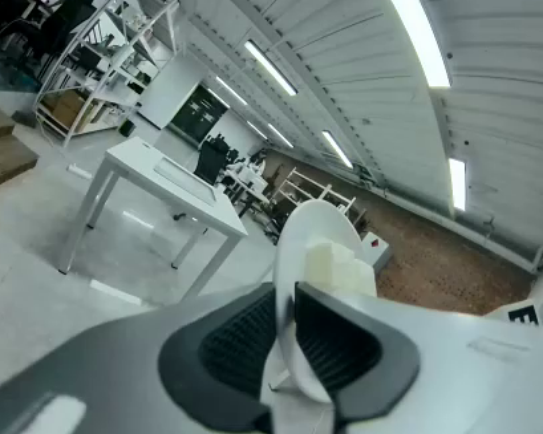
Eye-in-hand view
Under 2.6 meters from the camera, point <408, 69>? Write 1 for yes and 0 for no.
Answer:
1
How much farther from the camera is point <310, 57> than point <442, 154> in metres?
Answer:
Approx. 0.43 meters
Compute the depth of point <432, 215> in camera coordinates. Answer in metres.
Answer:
Approx. 2.97 meters
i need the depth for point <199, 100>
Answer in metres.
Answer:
Approx. 4.08 meters
